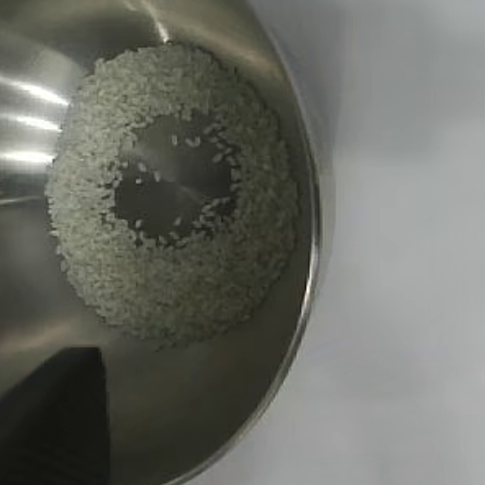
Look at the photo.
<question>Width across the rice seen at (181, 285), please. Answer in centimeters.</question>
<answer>11.1 centimeters or so.</answer>
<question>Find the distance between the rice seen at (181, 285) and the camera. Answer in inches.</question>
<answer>Roughly 14.6 inches from the viewpoint.</answer>
